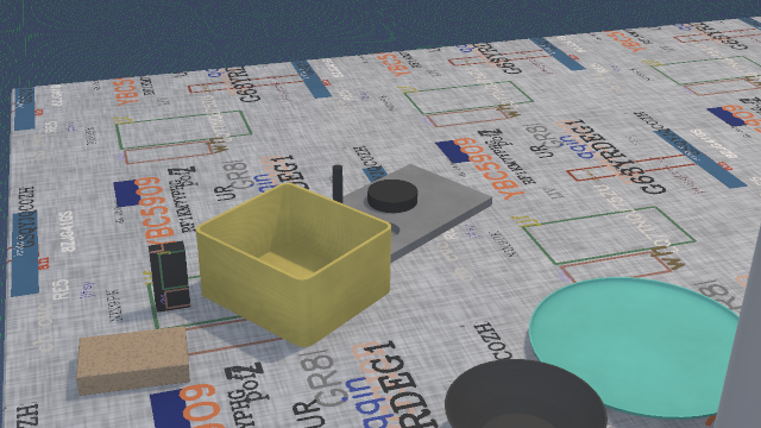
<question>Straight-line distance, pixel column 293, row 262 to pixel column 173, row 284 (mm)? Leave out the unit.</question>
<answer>109</answer>
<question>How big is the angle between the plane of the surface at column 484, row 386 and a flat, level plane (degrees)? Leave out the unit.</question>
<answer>51</answer>
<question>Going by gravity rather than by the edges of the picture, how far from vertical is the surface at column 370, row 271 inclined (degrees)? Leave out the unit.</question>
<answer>0</answer>
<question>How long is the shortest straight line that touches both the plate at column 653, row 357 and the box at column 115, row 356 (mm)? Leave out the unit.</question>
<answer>239</answer>
